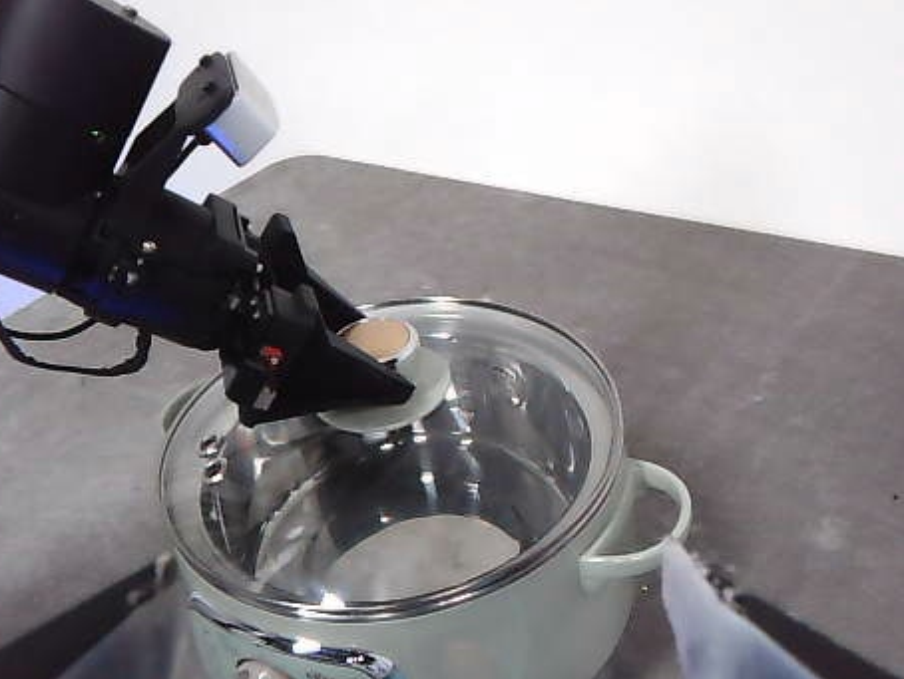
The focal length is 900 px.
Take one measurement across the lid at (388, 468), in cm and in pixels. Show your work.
Physical size ≈ 22.8 cm
Endpoints: (190, 561), (601, 368)
Apparent size = √((601 - 190)² + (561 - 368)²) = 454 px
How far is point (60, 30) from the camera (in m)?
0.308
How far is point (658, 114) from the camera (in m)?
0.839
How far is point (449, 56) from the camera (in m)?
0.943
